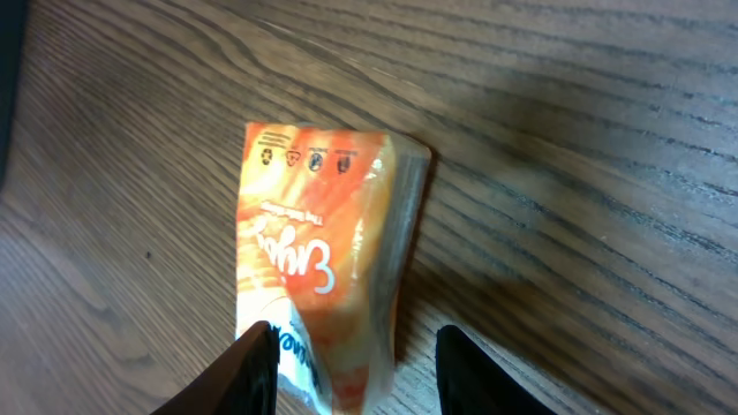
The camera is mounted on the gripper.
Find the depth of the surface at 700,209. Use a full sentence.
The surface at 700,209 sits 3.2 inches from the camera.
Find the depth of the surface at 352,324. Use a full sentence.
The surface at 352,324 sits 3.5 inches from the camera.
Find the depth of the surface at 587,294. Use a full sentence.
The surface at 587,294 sits 3.6 inches from the camera.
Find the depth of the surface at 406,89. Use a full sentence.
The surface at 406,89 sits 4.4 inches from the camera.
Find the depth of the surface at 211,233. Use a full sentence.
The surface at 211,233 sits 6.2 inches from the camera.
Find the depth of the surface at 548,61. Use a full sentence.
The surface at 548,61 sits 3.7 inches from the camera.
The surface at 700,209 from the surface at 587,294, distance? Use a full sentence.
Taking depth into account, the surface at 700,209 and the surface at 587,294 are 1.2 inches apart.
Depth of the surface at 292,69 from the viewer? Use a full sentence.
The distance from the camera to the surface at 292,69 is 5.2 inches.
